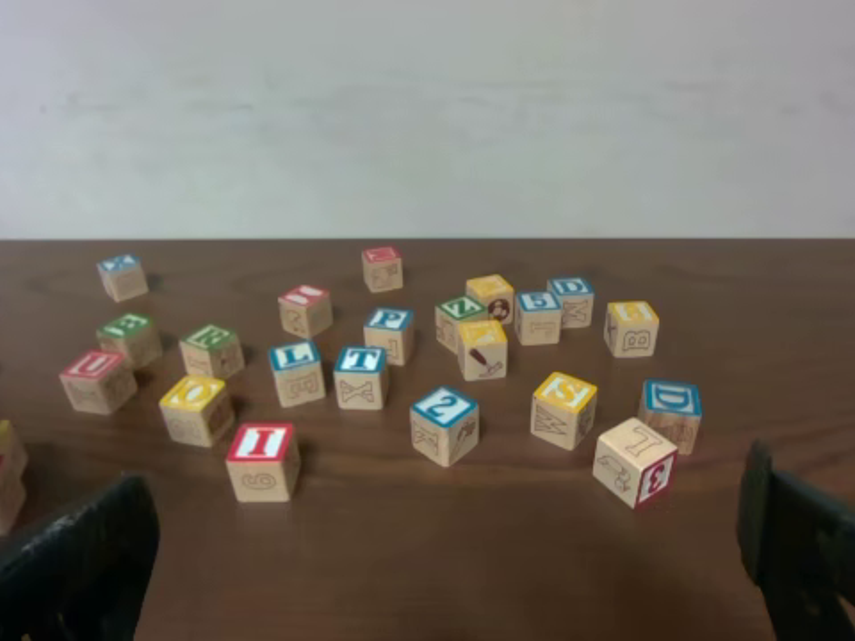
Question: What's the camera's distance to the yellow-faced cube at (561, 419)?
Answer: 340 mm

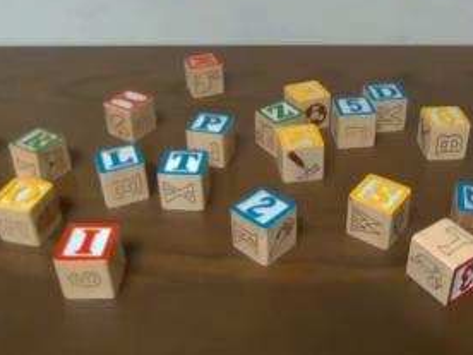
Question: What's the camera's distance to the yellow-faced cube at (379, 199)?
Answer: 343 mm

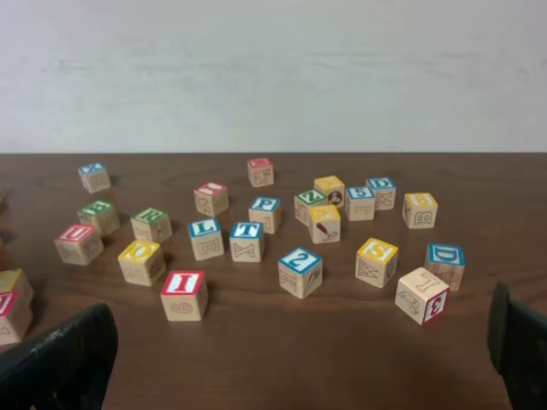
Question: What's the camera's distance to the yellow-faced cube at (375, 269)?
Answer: 341 mm

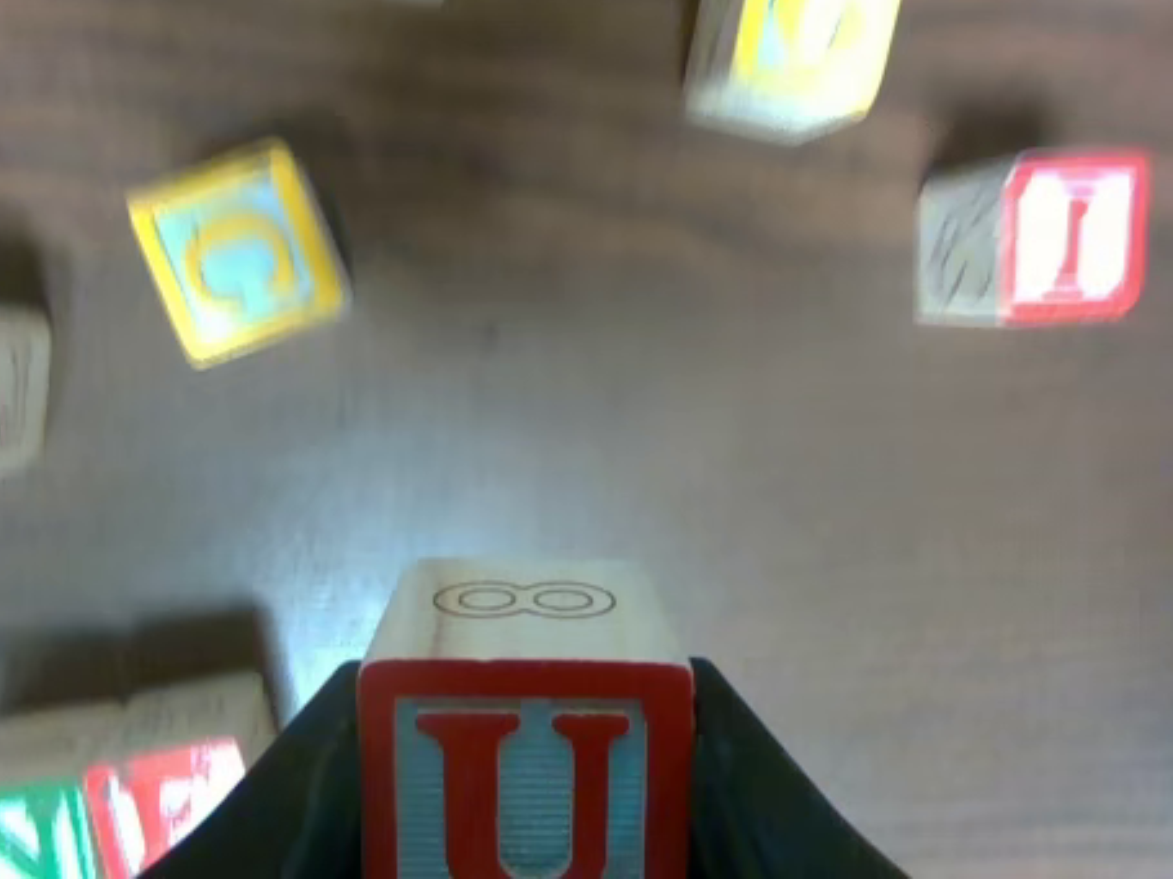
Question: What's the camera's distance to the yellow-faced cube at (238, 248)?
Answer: 147 mm

